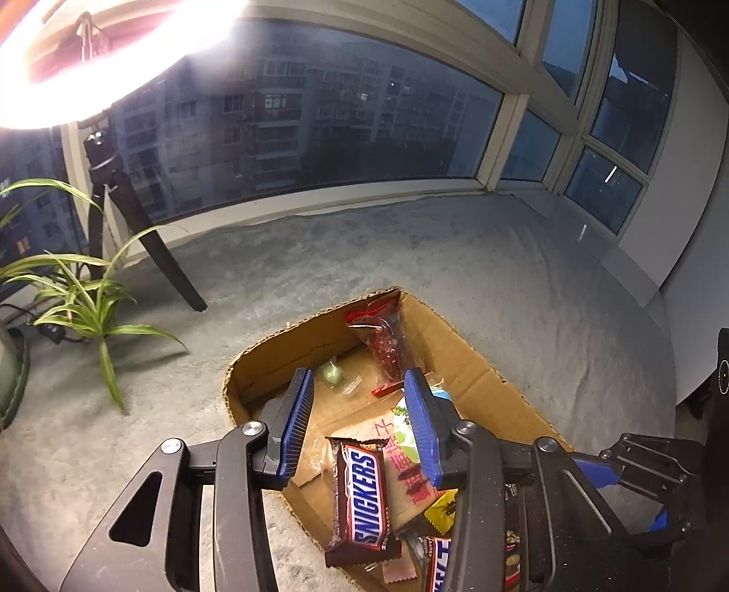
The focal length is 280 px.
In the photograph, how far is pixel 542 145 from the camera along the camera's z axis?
77.8 cm

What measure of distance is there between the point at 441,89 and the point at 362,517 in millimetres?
616

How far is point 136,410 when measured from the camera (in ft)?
0.540

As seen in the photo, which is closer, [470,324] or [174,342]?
[174,342]

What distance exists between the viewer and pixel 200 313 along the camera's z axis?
249 millimetres

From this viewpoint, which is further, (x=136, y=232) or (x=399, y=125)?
(x=399, y=125)

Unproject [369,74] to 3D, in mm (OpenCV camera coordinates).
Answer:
(15, -349, 322)

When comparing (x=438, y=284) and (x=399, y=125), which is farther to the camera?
(x=399, y=125)

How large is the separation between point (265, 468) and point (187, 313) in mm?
238

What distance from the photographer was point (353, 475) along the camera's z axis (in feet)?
0.399

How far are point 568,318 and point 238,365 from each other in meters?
0.446

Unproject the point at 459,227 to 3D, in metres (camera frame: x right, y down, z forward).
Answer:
(0.179, -0.135, 0.470)

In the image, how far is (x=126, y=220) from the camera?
0.158 metres

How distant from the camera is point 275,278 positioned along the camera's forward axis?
30.1 cm

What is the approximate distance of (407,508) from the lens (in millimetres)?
133

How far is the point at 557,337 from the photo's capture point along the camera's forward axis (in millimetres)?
315

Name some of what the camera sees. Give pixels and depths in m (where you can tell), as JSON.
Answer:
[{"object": "green candy", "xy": [333, 374], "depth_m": 0.221}, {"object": "grey carpet", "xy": [524, 273], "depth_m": 0.409}, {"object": "green plant", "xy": [82, 301]}, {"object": "cardboard box", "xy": [456, 341], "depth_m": 0.205}]

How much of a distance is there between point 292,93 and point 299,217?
0.187 meters
